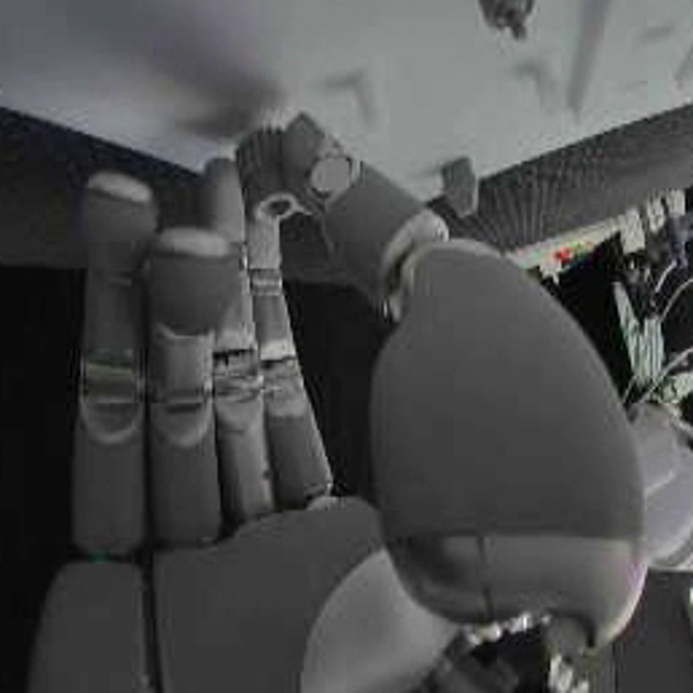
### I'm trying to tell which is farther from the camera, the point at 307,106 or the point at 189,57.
The point at 307,106 is deeper.

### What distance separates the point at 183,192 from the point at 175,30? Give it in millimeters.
It's about 91 millimeters.

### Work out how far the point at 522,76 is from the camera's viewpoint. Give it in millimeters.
The point at 522,76 sits about 119 millimeters away.

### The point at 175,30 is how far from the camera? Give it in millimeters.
I'd say 70 millimeters.

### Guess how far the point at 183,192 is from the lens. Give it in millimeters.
Its depth is about 154 millimeters.

